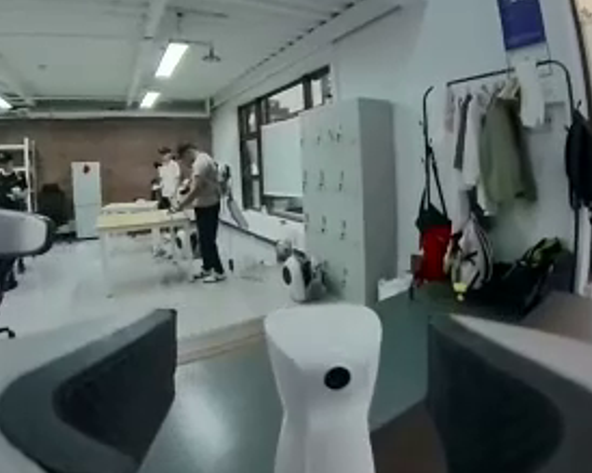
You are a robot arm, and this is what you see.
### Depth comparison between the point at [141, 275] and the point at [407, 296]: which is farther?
point at [141, 275]

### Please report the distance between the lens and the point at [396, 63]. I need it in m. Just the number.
2.48

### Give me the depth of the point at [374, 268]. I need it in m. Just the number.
2.81

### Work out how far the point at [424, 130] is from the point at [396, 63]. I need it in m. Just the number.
0.80

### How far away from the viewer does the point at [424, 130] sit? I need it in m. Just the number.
2.17

